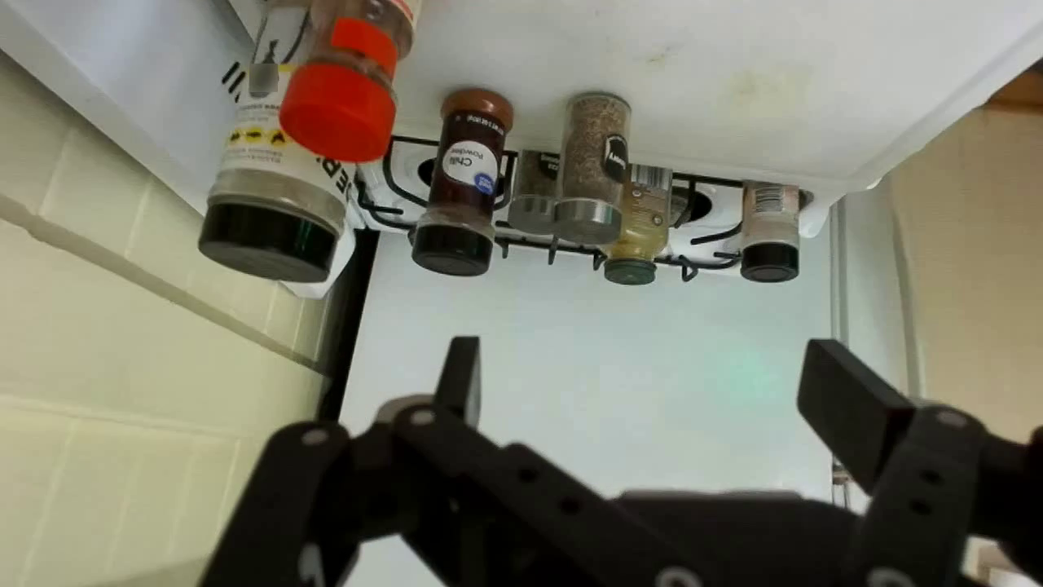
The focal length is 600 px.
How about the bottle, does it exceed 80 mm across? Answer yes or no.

No

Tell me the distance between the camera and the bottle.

About 365 mm from the camera.

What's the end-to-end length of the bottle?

121 mm end to end.

